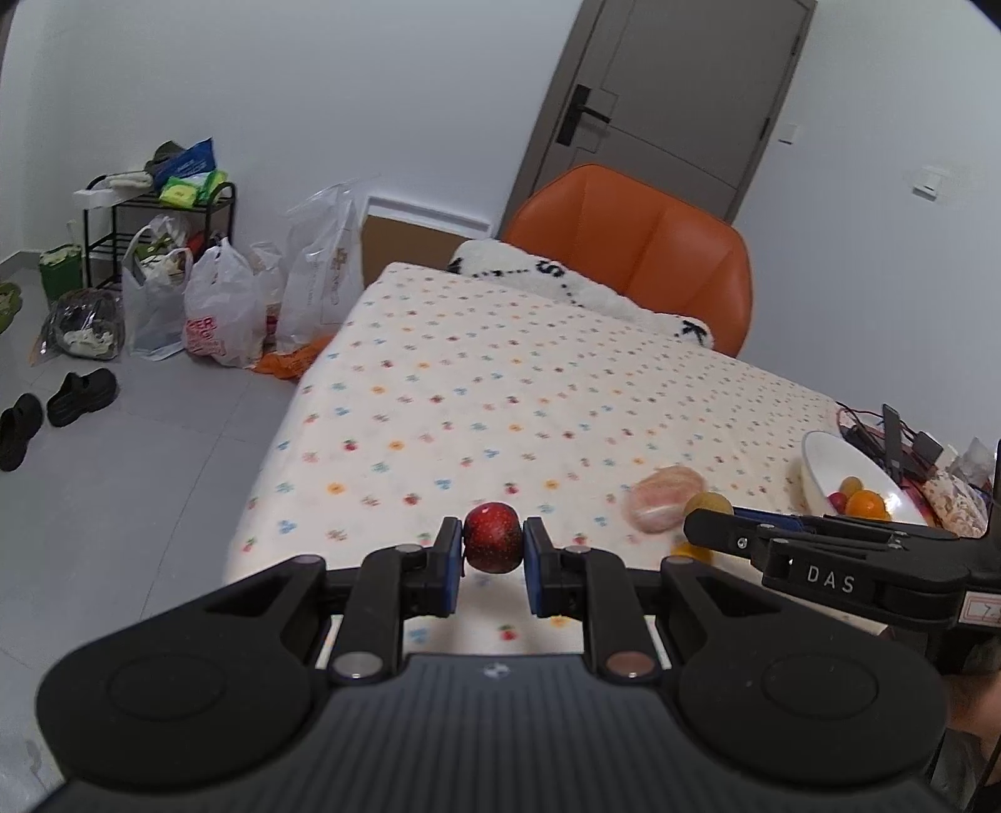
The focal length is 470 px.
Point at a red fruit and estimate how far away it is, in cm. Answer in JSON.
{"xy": [492, 529], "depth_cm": 15.1}
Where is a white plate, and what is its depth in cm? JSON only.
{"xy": [832, 458], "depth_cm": 38.0}
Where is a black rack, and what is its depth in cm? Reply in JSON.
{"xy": [119, 238], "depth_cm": 134.6}
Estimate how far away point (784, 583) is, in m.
0.151
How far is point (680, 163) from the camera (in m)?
1.491
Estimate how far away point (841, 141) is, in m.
1.035
